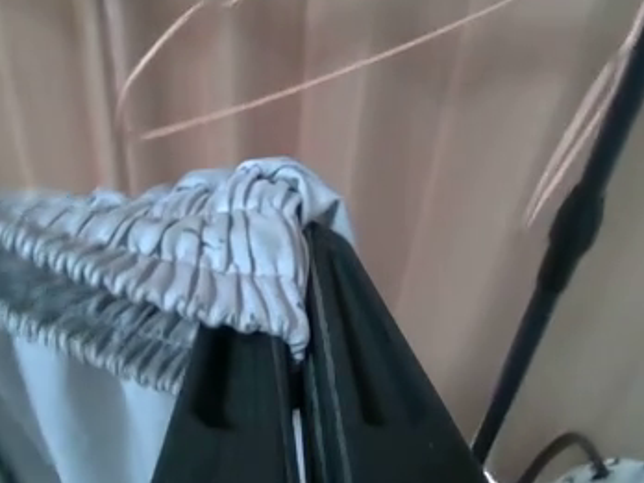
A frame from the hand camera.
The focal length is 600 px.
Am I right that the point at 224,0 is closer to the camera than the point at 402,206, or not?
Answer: Yes.
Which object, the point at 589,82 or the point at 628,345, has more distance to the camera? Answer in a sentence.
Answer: Ranking the point at 589,82 and the point at 628,345 by depth, the farther comes out as the point at 628,345.
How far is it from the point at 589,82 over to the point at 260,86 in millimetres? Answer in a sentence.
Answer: The distance separating the point at 589,82 and the point at 260,86 is roughly 381 mm.
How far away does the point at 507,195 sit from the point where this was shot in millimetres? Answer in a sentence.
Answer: The camera sees the point at 507,195 at a depth of 829 mm.
